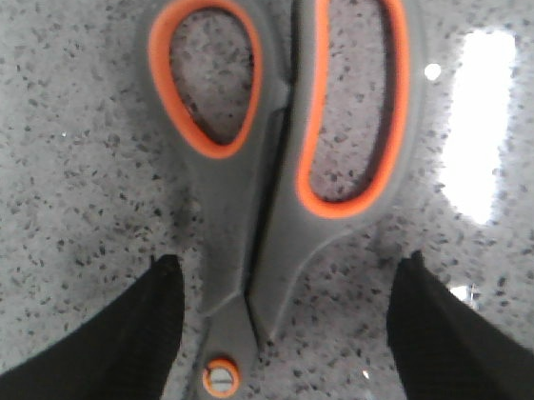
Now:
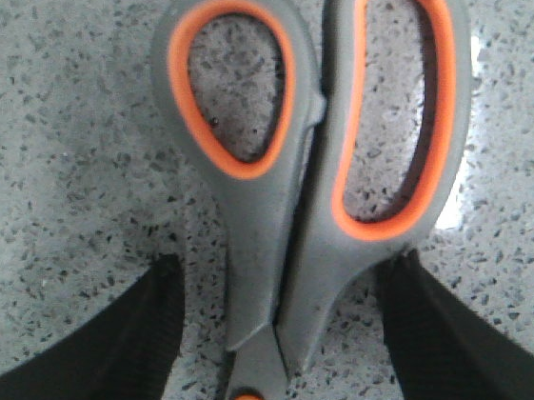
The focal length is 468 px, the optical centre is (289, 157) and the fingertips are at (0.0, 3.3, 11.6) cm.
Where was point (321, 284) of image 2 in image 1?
[288, 258]
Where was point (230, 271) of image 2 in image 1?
[205, 243]
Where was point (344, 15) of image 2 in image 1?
[307, 8]
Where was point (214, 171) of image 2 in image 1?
[190, 151]
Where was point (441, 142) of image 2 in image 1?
[397, 128]
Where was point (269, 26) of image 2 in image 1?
[240, 18]
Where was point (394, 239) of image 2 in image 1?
[354, 217]
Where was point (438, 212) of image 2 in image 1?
[395, 194]
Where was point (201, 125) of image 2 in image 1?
[179, 108]
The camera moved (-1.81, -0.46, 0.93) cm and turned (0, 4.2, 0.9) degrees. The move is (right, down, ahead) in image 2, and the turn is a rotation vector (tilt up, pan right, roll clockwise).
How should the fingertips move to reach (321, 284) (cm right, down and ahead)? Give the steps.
Match in image 1: (288, 258)
Lens distortion: small
Corrected for the turn = (288, 258) rotated by (0, -4.2, -0.9) degrees = (255, 259)
Shift in x = 255 - 321 = -66 px
Pixels from centre = 255 - 289 = -34 px
Depth = (focal length * move right - pixels from centre * move ahead) / shift = (468 * (-1.81) - (-34) * 0.93) / (-66) = (-847.08 - (-31.62)) / (-66) = -815.46 / (-66) = 12.4 cm
Right of the camera = (x - centre x) * depth / focal length = (321 - 289) * 12.4 / 468 = 0.8 cm
Down from the camera = (y - centre y) * depth / focal length = (284 - 157) * 12.4 / 468 = 3.4 cm
From the fingertips = (right, down, depth) - fingertips = (0.8, 3.4, 12.4) - (0.0, 3.3, 11.6) = (0.8, 0.1, 0.8) cm
Would the fingertips close on that exact spot? maybe
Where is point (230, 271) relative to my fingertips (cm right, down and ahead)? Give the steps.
Match in image 1: (205, 243)
Lens distortion: small
Corrected for the turn = (205, 243) rotated by (0, -4.2, -0.9) degrees = (170, 246)
Shift in x = 170 - 230 = -60 px
Pixels from centre = 170 - 289 = -119 px
Depth = (focal length * move right - pixels from centre * move ahead) / shift = (468 * (-1.81) - (-119) * 0.93) / (-60) = (-847.08 - (-110.67)) / (-60) = -736.41 / (-60) = 12.3 cm
Right of the camera = (x - centre x) * depth / focal length = (230 - 289) * 12.3 / 468 = -1.6 cm
Down from the camera = (y - centre y) * depth / focal length = (271 - 157) * 12.3 / 468 = 3.0 cm
From the fingertips = (right, down, depth) - fingertips = (-1.6, 3.0, 12.3) - (0.0, 3.3, 11.6) = (-1.6, -0.3, 0.7) cm
Would the fingertips close on that exact spot? maybe
